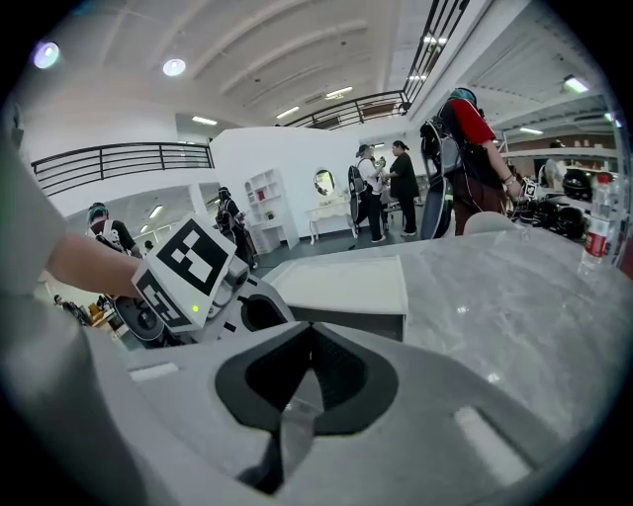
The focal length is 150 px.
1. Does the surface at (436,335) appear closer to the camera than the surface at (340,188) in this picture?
yes
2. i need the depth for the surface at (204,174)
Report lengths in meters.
3.34
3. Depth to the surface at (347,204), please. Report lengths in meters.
2.85
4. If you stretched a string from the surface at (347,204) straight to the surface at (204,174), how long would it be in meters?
3.92
